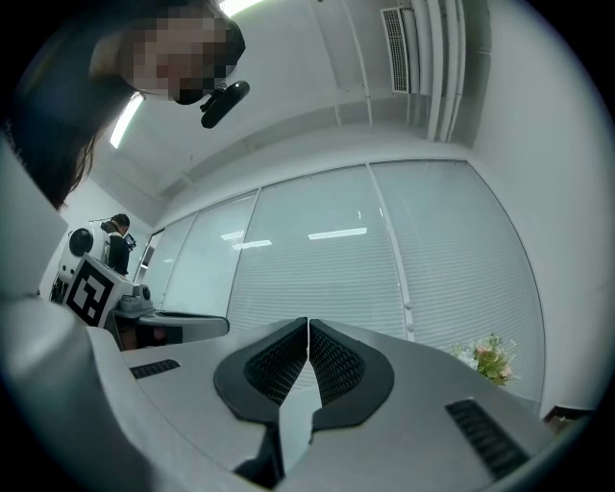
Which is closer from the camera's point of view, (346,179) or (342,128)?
(346,179)

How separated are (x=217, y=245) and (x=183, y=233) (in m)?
0.923

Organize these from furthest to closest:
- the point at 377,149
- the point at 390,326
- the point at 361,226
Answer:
the point at 377,149 → the point at 361,226 → the point at 390,326

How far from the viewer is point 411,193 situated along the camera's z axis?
87.7 centimetres

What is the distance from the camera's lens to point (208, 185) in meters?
2.013

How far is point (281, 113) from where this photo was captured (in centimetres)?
148.7

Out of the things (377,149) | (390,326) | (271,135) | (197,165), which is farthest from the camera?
(197,165)

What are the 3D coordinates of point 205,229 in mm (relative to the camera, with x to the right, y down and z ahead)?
(-1159, -184, 1425)

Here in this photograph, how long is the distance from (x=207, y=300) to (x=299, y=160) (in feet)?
5.319

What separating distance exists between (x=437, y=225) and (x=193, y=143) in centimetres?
325.5

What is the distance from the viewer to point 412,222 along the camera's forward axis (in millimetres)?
781

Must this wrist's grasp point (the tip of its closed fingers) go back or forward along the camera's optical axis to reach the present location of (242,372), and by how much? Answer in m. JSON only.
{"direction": "back", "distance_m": 0.056}

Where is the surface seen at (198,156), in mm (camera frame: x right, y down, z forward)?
(-1891, -1543, 1905)

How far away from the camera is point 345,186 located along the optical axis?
108.7cm

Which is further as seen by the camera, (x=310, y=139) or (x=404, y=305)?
(x=310, y=139)

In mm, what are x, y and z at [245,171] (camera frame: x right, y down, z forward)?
(-856, -1013, 1765)

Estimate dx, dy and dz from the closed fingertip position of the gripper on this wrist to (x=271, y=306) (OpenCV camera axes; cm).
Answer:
(-20.8, 30.2, 69.1)

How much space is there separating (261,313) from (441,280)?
1011 mm

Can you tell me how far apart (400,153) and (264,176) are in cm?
144.2

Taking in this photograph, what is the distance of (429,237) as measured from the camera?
2.309 feet

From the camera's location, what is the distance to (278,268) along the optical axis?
2.972 ft

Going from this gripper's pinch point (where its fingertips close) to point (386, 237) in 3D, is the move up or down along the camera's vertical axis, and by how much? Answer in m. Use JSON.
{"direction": "up", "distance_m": 0.098}

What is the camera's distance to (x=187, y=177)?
2296 millimetres

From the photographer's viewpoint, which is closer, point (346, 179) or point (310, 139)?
point (346, 179)

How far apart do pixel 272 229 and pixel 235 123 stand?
1827 mm

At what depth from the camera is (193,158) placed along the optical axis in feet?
6.301

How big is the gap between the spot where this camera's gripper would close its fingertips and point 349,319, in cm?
65.9
